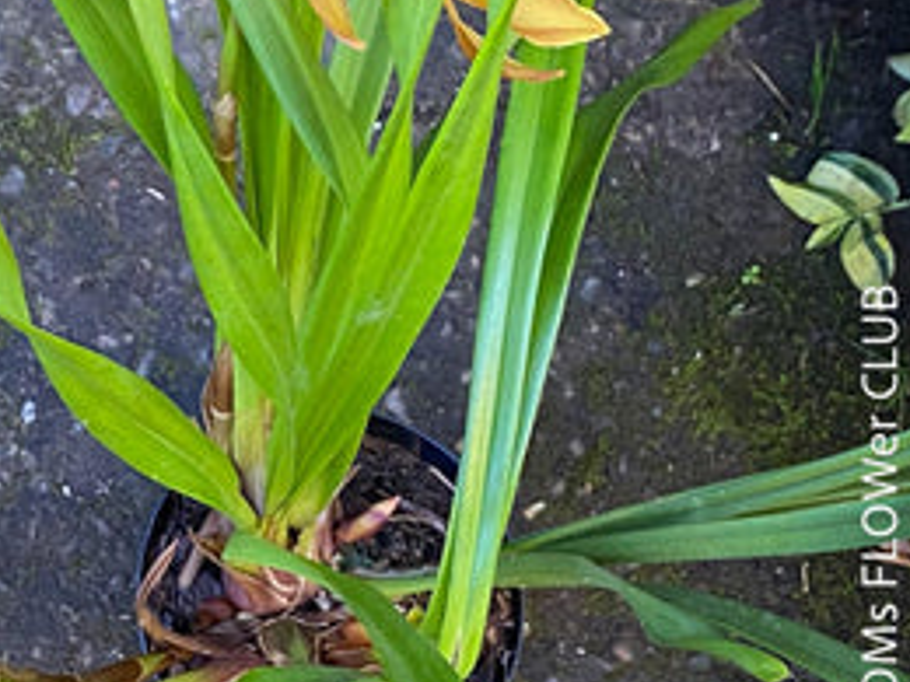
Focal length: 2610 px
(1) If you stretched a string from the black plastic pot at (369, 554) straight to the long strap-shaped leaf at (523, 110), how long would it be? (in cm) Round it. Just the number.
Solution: 32
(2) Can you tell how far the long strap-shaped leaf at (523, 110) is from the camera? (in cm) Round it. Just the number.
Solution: 89
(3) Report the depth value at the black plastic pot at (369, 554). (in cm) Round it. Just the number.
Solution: 116
